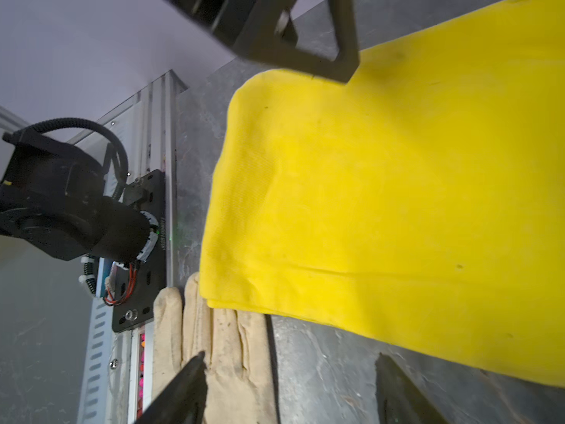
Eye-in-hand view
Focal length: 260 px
[request] How much further along its pointing direction must the tool tip go to reach the level of the yellow cloth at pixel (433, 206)?
[reply] 11.3cm.
[request] gripper axis vs the yellow cloth: inside 5cm?
[reply] No.
